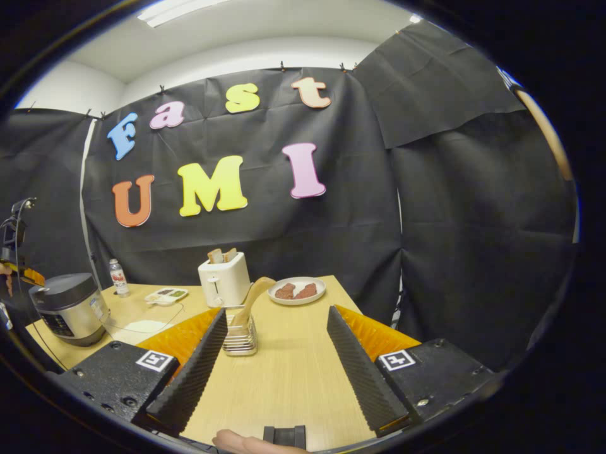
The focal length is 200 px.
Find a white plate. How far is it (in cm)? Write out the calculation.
Position in the image: (299, 281)
Opposite edges: (268, 294), (325, 287)
Span in the image = sqrt((325 - 268)^2 + (294 - 287)^2) = 57 px
Real span ≈ 20.4 cm
Depth = focal length * real span / span in the image = 200 * 20.4 / 57 = 71.6 cm
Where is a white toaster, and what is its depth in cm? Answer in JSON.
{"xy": [223, 276], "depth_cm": 60.2}
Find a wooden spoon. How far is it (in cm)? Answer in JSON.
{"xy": [265, 282], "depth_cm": 35.6}
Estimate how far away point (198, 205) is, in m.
0.96
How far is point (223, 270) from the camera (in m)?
0.60
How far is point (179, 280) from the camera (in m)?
0.96
